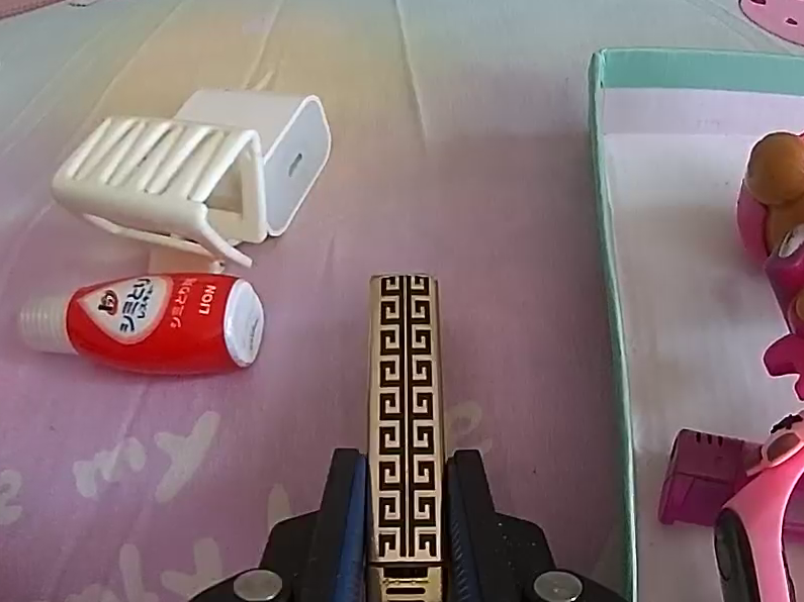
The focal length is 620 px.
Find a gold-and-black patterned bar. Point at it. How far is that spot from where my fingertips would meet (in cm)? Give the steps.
Where the fingertips would meet: pixel (404, 476), depth: about 12.9 cm
Gold-and-black patterned bar: pixel (407, 378), depth: about 12.6 cm
Ahead = object depth - fingertip depth = 12.6 - 12.9 = -0.3 cm
Right of the fingertips: about 0.1 cm
Down from the fingertips: about -2.2 cm
Total distance = sqrt(ahead^2 + right^2 + down^2) = sqrt((-0.3)^2 + 0.1^2 + (-2.2)^2) = 2.2 cm
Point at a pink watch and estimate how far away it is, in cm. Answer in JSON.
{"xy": [749, 552], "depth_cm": 8.6}
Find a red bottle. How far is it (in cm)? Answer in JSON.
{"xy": [143, 323], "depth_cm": 14.5}
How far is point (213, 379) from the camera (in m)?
0.153
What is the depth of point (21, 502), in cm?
14.0
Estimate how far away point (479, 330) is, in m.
0.149
